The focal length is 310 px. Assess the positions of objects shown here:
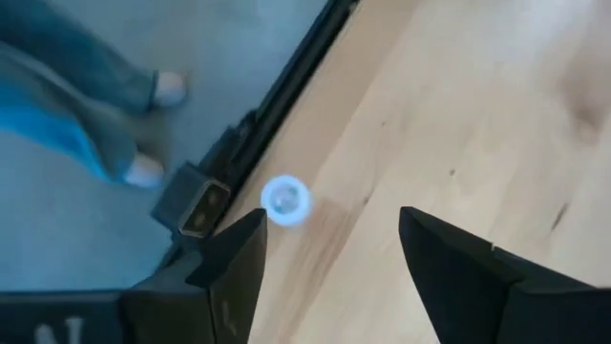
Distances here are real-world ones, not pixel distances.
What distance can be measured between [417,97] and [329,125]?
0.08m

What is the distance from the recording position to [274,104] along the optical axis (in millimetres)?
277

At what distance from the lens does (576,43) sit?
0.27 m

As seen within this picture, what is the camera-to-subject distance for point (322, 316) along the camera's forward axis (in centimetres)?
24.0

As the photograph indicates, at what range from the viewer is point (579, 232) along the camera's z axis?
239 mm

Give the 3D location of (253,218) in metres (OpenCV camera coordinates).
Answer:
(-0.016, 0.015, 0.095)

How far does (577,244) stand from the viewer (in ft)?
0.78

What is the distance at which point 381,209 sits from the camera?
0.833ft

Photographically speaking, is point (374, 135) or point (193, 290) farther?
point (374, 135)

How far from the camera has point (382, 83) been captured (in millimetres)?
278

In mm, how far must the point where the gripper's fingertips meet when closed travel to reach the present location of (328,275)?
152

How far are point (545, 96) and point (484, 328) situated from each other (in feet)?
0.92

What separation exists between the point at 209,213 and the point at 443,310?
0.19 m

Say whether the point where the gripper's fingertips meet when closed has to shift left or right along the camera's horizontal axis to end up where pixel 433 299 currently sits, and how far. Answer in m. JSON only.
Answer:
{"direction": "right", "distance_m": 0.024}

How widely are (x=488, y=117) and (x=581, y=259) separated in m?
0.13

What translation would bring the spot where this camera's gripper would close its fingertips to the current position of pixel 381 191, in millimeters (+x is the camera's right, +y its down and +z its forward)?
(54, 0, 148)

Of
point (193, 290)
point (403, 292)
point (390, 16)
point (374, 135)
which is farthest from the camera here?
point (390, 16)

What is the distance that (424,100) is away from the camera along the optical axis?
0.891 ft

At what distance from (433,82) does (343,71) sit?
82mm

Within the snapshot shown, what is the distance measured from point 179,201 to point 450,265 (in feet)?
0.59

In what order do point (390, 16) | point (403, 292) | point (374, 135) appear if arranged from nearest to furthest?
point (403, 292) < point (374, 135) < point (390, 16)

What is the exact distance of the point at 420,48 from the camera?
28.3cm

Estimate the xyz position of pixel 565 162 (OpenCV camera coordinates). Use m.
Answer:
(0.216, -0.005, 0.251)

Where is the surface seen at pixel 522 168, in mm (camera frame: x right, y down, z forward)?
(181, -1, 253)

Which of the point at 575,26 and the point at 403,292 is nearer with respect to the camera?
the point at 403,292

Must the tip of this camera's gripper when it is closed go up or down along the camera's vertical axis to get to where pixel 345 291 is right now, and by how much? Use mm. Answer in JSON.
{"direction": "down", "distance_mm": 78}
